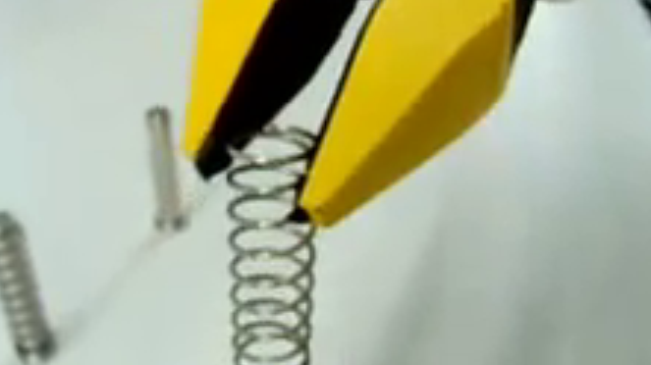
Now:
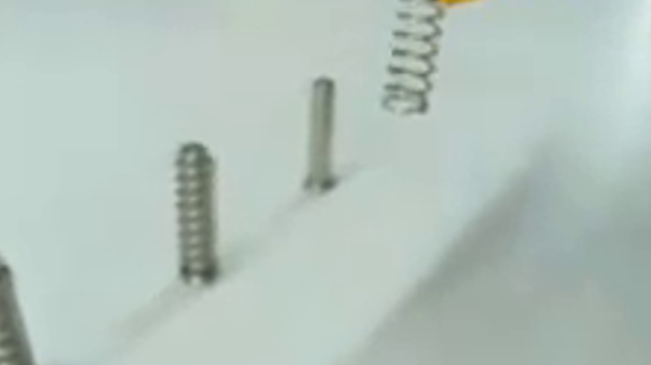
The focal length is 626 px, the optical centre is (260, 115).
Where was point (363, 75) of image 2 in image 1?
hidden
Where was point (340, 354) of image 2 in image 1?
out of view
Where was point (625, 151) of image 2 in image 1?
[520, 138]
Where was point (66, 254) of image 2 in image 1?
out of view
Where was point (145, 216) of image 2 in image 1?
out of view
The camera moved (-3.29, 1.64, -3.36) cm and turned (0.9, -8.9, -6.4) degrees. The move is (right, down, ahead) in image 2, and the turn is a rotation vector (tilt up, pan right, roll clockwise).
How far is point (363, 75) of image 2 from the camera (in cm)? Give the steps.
Same point in image 1: hidden, so can't triangulate
Depth by eye ≈ 51.4 cm
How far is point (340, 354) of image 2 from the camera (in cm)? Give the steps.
Same point in image 1: out of view, so can't triangulate
Depth by eye ≈ 20.9 cm
